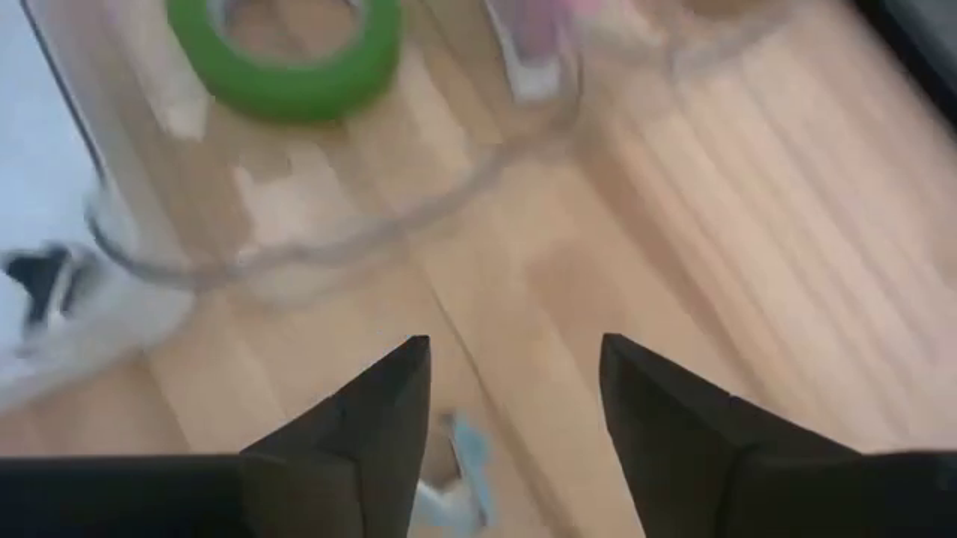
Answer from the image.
Is 0.13 m more than the distance from the fingertips to the green tape roll seen at column 304, row 91? (Y/N) Answer: N
